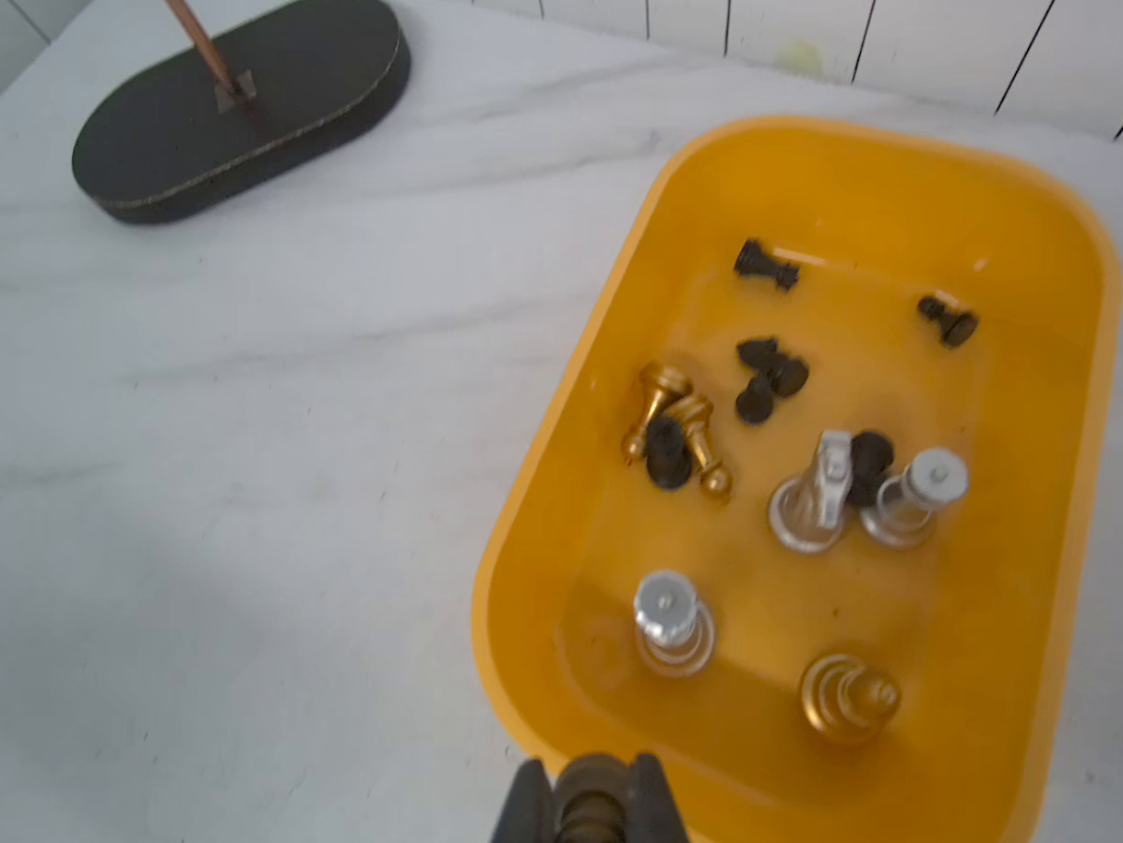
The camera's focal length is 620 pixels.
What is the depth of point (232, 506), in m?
0.297
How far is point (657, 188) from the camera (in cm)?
24.9
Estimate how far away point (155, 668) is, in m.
0.272
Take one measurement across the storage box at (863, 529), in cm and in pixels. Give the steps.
Real size ≈ 16.9 cm
Opposite edges: (525, 461), (1078, 572)
Size in the image = √((1078 - 525)² + (572 - 461)²) = 564 px
